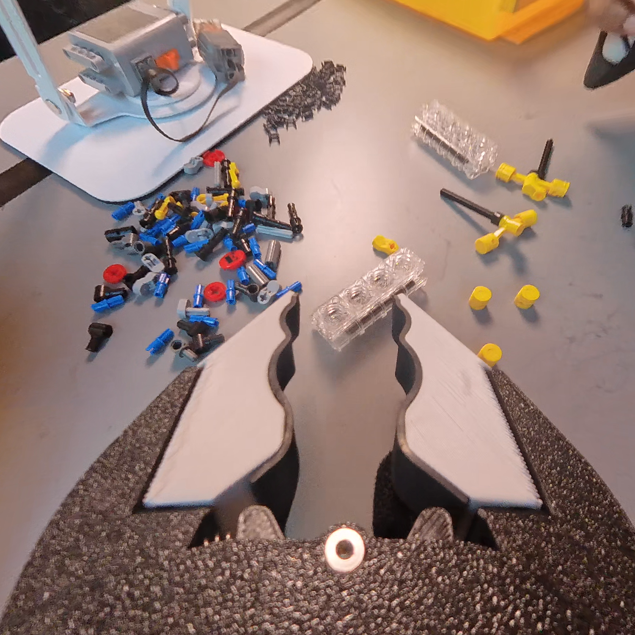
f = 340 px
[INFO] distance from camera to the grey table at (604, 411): 0.15 m
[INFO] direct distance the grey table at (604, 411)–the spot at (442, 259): 0.11 m
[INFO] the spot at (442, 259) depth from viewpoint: 0.20 m
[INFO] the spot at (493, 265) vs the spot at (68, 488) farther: the spot at (493, 265)
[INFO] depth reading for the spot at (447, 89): 0.29 m
